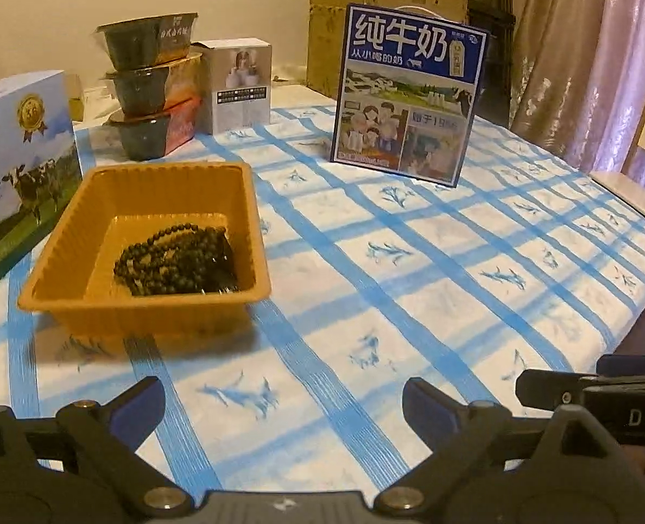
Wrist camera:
camera-to-point at (x=594, y=301) distance - 45.7 cm
farther one between the point at (x=439, y=481) and the point at (x=298, y=175) - the point at (x=298, y=175)
direct distance the point at (x=601, y=352)–the point at (x=298, y=175) - 50.3 cm
deeper object, the point at (x=244, y=448) vs the point at (x=551, y=55) - the point at (x=551, y=55)
depth diff the point at (x=213, y=118) - the point at (x=601, y=352) - 35.6 cm
measured distance the point at (x=213, y=118) to the point at (x=439, y=481) - 78.9 cm
